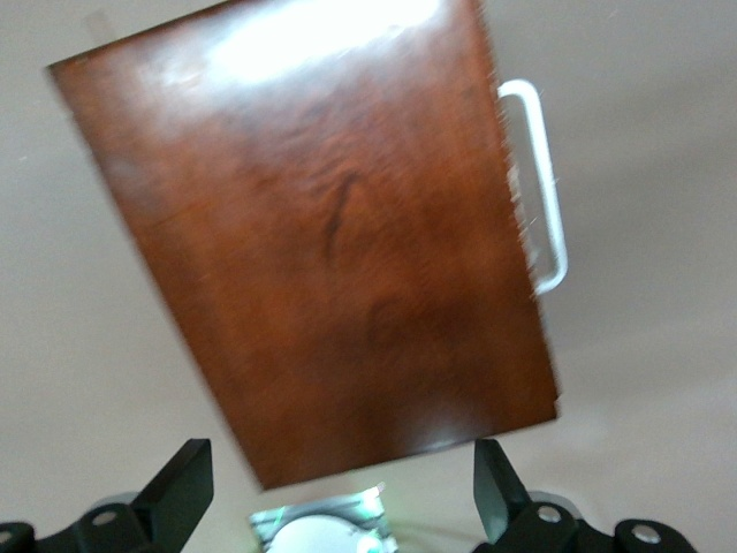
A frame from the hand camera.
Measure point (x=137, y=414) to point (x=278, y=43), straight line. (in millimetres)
522 mm
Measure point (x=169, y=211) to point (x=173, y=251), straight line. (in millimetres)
28 mm
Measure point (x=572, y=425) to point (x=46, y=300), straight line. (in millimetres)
683 mm
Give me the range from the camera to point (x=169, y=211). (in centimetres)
29.1 cm
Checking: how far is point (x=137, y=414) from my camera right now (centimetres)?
58.6 cm
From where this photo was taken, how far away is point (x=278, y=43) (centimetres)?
25.6 cm
